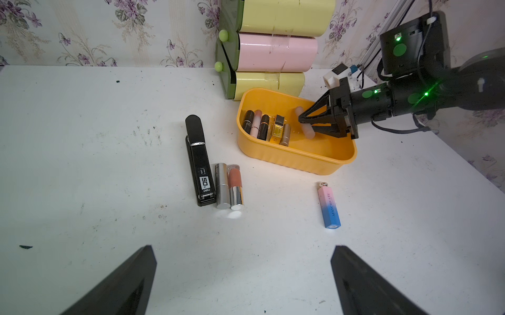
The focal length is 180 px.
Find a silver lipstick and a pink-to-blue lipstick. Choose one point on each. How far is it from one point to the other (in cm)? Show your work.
Silver lipstick: at (222, 185), depth: about 29.8 cm
Pink-to-blue lipstick: at (329, 204), depth: about 31.9 cm
Gap in the image plane: about 19.2 cm
Depth gap = 31.9 - 29.8 = 2.1 cm
Straight-line distance = sqrt(gap in the image plane^2 + depth gap^2) = sqrt(19.2^2 + 2.1^2) = 19.3 cm
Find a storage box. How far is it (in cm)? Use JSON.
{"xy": [294, 160], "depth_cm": 34.3}
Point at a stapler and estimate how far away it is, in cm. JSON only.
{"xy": [198, 160], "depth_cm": 29.0}
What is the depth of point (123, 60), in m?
0.48
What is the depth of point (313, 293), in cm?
25.0
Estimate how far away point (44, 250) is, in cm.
22.2
